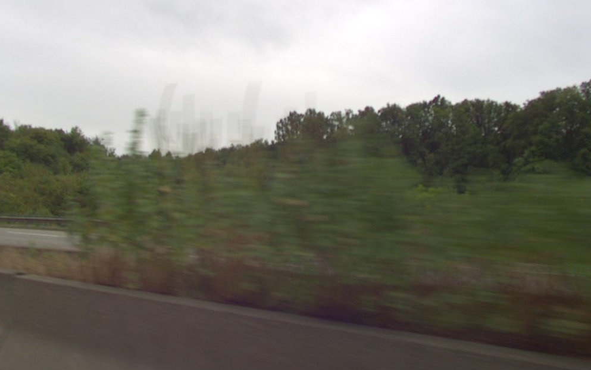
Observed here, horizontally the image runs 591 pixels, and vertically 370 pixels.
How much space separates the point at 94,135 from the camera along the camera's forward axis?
14.1 feet

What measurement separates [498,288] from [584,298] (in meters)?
0.33

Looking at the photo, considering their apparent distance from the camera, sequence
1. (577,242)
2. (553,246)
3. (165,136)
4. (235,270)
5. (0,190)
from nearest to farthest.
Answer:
(577,242) < (553,246) < (165,136) < (235,270) < (0,190)

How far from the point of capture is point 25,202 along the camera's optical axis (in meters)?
69.7

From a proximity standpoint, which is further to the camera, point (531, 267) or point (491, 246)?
point (491, 246)

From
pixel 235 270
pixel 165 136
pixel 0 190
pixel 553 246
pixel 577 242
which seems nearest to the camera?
pixel 577 242

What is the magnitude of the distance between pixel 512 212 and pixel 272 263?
14143mm

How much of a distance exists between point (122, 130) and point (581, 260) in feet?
10.3

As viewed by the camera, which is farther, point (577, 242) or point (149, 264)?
point (149, 264)

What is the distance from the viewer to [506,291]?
262 cm

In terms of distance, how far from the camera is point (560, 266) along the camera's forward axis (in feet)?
8.31

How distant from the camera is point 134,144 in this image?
4348 millimetres

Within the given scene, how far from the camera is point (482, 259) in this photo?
2.74 metres

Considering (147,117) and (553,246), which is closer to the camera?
(553,246)

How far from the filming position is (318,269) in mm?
15197

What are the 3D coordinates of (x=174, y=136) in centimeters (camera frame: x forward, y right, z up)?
(415, -87, 34)

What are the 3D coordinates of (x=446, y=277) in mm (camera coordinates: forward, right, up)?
(2771, 669, -404)

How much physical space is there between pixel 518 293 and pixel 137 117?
275 cm

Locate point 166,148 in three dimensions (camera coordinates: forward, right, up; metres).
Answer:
(4.24, -0.94, 0.26)

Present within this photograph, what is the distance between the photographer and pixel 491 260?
8.64 ft

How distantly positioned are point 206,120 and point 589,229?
2.53 meters

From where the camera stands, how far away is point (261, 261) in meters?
17.0

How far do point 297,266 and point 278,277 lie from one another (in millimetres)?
3140
